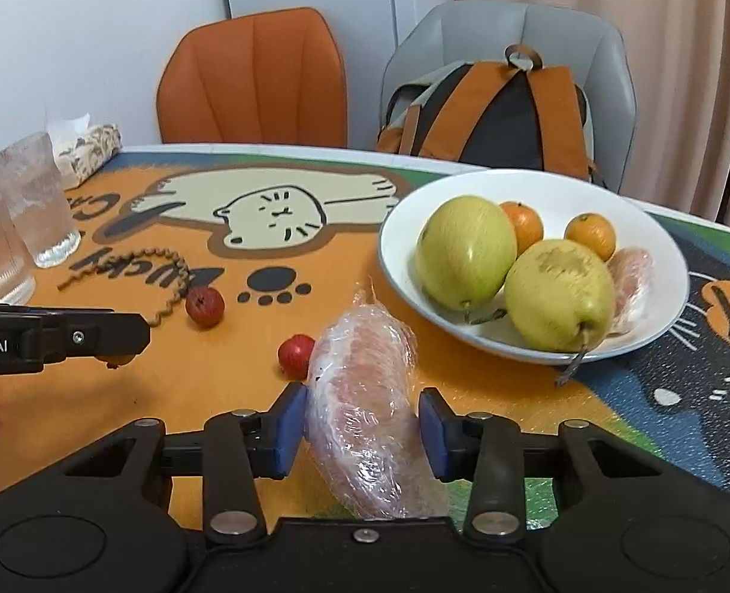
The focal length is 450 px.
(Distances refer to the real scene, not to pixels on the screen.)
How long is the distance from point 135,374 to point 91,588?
0.835 ft

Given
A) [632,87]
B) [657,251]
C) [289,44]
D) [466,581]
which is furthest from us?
[289,44]

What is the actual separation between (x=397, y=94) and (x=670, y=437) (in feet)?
2.346

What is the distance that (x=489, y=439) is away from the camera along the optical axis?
8.6 centimetres

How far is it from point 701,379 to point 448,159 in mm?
496

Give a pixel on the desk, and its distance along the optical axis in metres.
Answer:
(209, 370), 0.263 metres

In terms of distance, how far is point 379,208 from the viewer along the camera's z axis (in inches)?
15.58

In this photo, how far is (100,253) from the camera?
1.270 feet

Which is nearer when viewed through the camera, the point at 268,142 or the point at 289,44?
the point at 289,44

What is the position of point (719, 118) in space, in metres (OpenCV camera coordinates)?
(1.122, -0.554, 0.992)

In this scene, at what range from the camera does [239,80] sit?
991mm

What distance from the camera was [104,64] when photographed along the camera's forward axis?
2.562 ft

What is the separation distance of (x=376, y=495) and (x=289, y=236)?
11.20 inches

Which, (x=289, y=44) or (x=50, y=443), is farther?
(x=289, y=44)

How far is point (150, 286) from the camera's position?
0.335 meters

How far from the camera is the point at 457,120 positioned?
25.35 inches

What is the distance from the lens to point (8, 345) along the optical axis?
0.361 feet

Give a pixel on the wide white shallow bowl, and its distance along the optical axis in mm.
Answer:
[659,274], 247 mm

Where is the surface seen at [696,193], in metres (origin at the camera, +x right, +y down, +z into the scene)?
(1.134, -0.345, 1.187)
